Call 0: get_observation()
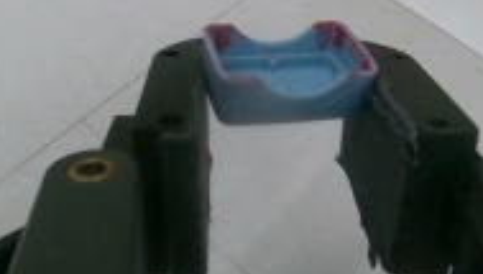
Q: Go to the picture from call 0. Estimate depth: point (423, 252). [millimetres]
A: 84 mm.
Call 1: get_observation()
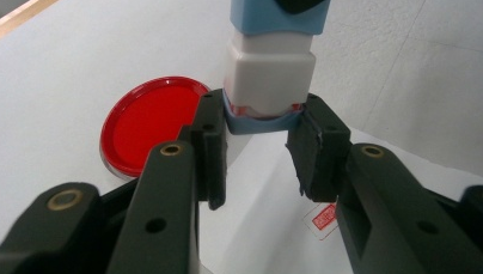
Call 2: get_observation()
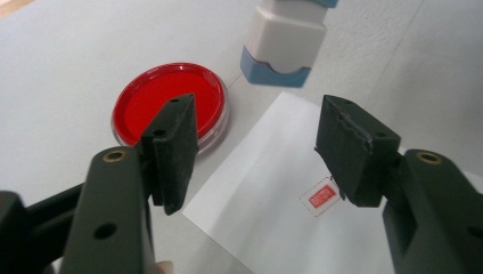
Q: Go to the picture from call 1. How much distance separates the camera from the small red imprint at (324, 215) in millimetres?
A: 129 mm.
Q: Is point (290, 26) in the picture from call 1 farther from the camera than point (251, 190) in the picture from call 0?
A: No.
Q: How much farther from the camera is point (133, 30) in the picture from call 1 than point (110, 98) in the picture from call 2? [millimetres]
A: 61 mm.
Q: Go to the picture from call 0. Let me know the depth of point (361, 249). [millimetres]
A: 144 mm.
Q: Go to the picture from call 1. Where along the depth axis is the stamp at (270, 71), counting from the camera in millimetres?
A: 87 mm.
